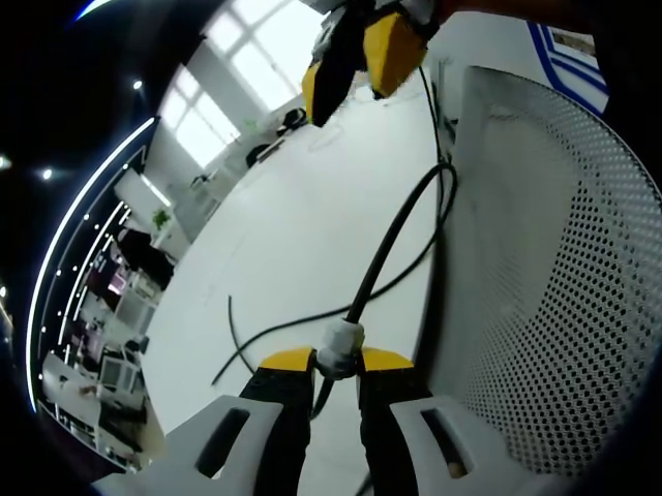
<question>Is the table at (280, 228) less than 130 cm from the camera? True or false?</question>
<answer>true</answer>
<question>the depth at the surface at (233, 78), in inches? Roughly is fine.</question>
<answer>79 in from the camera.</answer>
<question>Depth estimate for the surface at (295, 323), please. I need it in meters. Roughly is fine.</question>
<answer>Depth: 0.34 m.</answer>
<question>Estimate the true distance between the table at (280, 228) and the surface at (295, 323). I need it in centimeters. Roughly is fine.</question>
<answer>roughly 29 cm</answer>
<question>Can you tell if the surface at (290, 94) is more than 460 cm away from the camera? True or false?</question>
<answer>false</answer>
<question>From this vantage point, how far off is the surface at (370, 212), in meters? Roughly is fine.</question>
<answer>It's about 0.42 m away.</answer>
